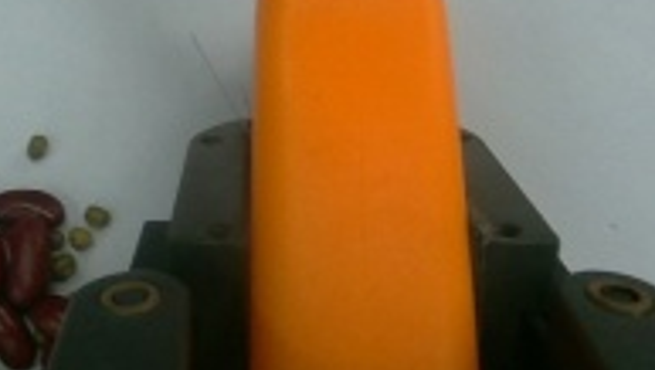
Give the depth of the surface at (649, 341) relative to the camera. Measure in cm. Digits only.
6.9
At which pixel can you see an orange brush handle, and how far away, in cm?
(354, 208), 7.9 cm
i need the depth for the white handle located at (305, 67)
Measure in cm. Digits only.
No white handle in view
